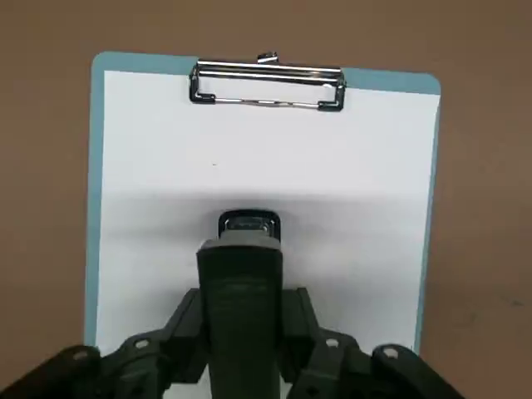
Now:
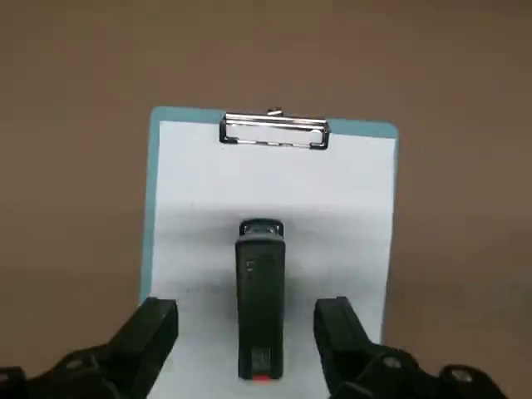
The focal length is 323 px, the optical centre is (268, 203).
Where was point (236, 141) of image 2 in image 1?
[213, 100]
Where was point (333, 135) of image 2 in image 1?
[351, 90]
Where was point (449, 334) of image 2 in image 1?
[503, 361]
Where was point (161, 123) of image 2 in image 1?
[107, 74]
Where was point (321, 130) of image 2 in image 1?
[333, 84]
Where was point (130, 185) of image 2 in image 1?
[66, 163]
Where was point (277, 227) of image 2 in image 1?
[271, 222]
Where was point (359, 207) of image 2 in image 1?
[385, 191]
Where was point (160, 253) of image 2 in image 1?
[111, 258]
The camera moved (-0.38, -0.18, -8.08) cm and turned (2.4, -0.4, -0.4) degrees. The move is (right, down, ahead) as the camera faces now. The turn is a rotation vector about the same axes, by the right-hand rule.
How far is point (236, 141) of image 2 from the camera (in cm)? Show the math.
In image 1: (213, 100)
Lens distortion: small
With the camera's turn undone = (213, 100) rotated by (-2.4, 0.4, 0.4) degrees = (217, 114)
Disparity in y = 114 - 141 = -27 px
Pixels from centre = 114 - 203 = -89 px
Depth = (focal length * move down - pixels from centre * move ahead) / disparity = (323 * (-0.18) - (-89) * (-8.08)) / (-27) = (-58.14 - 719.12) / (-27) = -777.26 / (-27) = 28.8 cm
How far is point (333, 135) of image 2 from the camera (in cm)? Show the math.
In image 1: (351, 90)
Lens distortion: small
With the camera's turn undone = (351, 90) rotated by (-2.4, 0.4, 0.4) degrees = (353, 105)
Disparity in y = 105 - 135 = -30 px
Pixels from centre = 105 - 203 = -98 px
Depth = (focal length * move down - pixels from centre * move ahead) / disparity = (323 * (-0.18) - (-98) * (-8.08)) / (-30) = (-58.14 - 791.84) / (-30) = -849.98 / (-30) = 28.3 cm
